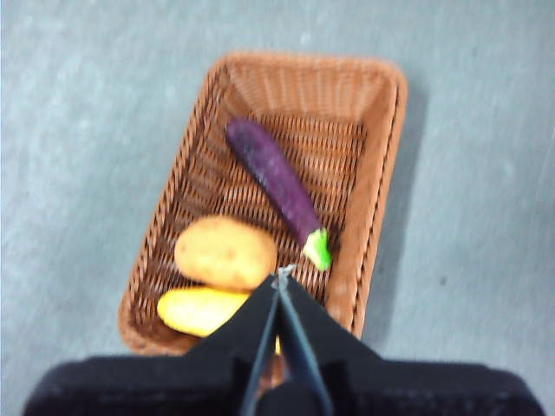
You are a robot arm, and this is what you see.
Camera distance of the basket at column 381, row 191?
Roughly 12.3 inches.
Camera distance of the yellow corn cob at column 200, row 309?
Roughly 12.3 inches.
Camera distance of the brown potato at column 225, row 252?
Roughly 12.2 inches.
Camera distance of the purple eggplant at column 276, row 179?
Roughly 13.8 inches.
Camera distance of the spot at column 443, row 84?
Roughly 16.0 inches.
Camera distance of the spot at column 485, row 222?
Roughly 13.8 inches.
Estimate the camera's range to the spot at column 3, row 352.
I'd estimate 15.4 inches.
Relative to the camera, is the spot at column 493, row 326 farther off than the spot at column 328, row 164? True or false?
False.
